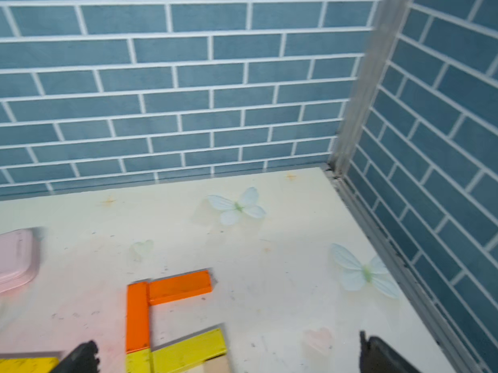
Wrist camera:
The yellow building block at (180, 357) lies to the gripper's left.
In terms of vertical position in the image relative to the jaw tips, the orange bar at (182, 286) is further up.
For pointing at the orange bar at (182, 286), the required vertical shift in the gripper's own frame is down.
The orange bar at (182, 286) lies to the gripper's left.
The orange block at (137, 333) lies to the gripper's left.
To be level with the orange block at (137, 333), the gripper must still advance 17.5cm.
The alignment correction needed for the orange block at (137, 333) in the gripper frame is 11.2cm to the left and 21.5cm down.
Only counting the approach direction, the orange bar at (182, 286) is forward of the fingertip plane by 23.7cm.
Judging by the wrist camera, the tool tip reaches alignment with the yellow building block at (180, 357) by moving down.
